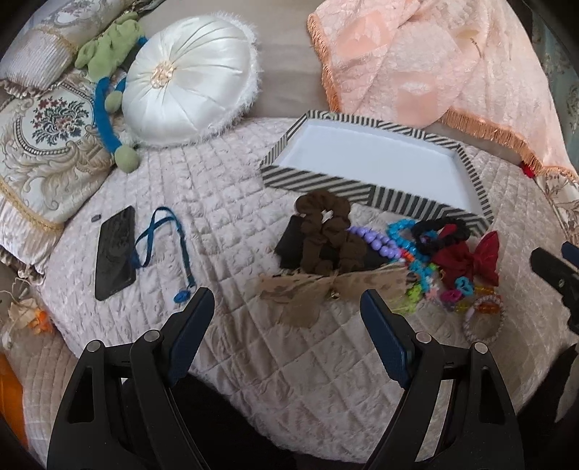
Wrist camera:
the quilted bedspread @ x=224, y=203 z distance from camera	29.9 cm
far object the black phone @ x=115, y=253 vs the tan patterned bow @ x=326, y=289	the black phone
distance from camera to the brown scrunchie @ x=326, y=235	17.8 cm
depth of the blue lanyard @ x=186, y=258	22.7 cm
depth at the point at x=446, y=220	21.0 cm
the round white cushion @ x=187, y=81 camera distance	35.5 cm
